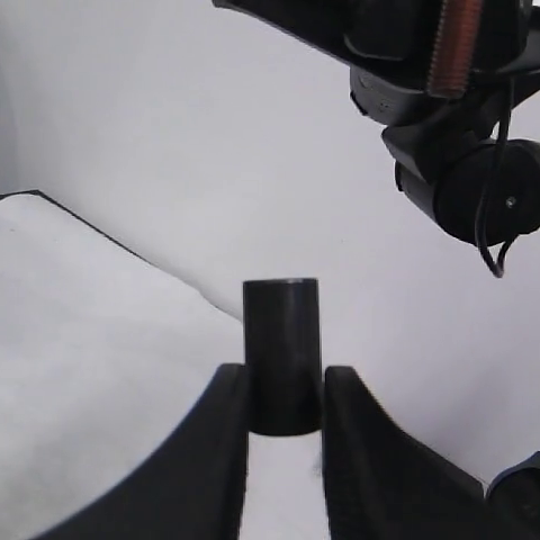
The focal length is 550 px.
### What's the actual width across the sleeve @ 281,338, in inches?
0.6 inches

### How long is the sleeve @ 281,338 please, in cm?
3.2 centimetres

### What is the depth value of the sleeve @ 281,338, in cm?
11.3 centimetres

